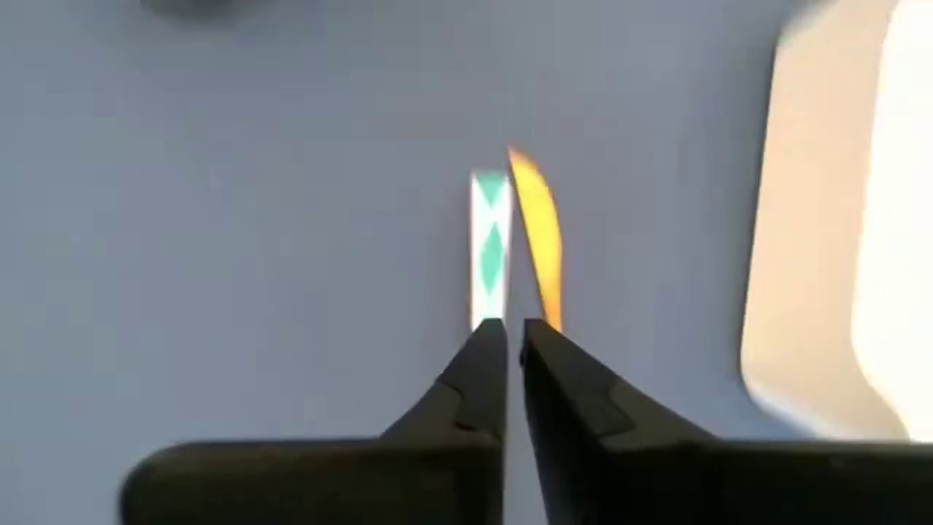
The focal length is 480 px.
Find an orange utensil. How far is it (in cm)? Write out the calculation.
Pixel: (535, 219)
Edge pixels: (526, 155), (562, 323)
Span in pixels = sqrt((562 - 526)^2 + (323 - 155)^2) = 172 px
Actual span: about 7.1 cm
Distance from the camera = focal length * actual span / span in pixels = 480 * 7.1 / 172 = 19.8 cm
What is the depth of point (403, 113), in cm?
19.0
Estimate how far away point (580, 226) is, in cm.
19.9
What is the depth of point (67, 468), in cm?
17.8
